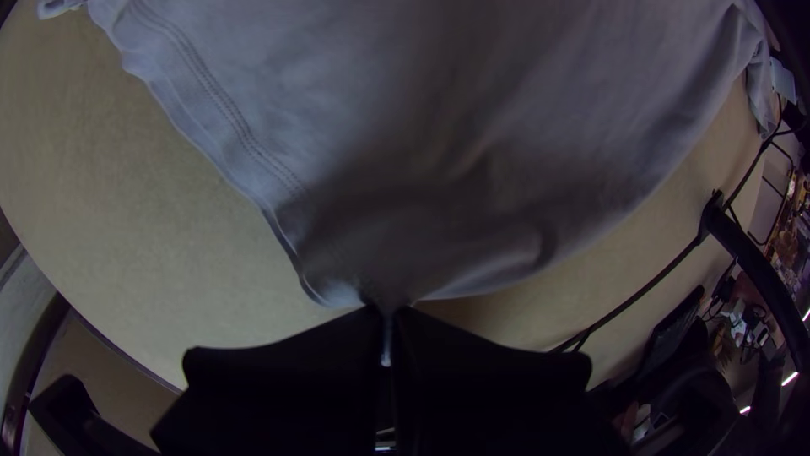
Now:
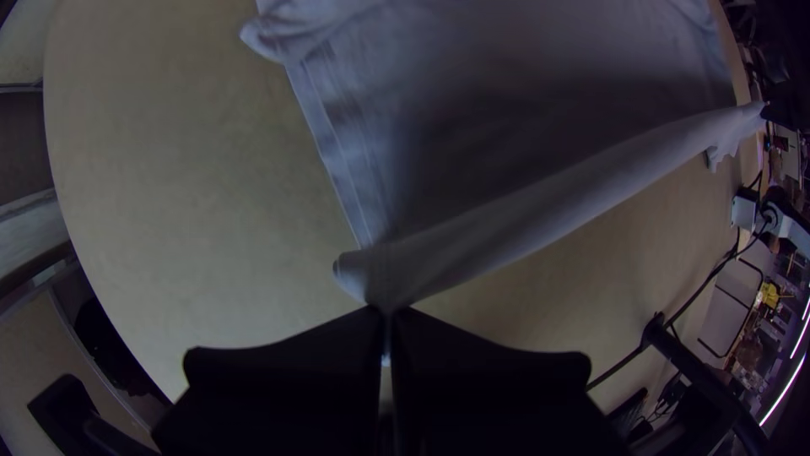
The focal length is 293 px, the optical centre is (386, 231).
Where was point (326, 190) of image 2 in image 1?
[155, 105]
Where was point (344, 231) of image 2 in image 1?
[191, 146]
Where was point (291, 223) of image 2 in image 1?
[142, 163]
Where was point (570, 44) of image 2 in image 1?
out of view
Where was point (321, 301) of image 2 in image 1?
[213, 247]
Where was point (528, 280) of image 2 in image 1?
[519, 143]
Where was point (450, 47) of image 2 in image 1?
out of view
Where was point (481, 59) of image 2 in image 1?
out of view
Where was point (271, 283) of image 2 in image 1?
[159, 241]
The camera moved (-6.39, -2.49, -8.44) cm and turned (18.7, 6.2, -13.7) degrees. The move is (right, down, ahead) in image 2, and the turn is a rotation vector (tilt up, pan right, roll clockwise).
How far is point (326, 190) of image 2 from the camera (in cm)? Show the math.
In image 1: (155, 105)
Lens distortion: too large to triangulate
Estimated depth ≈ 18.3 cm
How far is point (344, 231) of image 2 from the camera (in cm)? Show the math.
In image 1: (191, 146)
Lens distortion: too large to triangulate
Estimated depth ≈ 19.1 cm
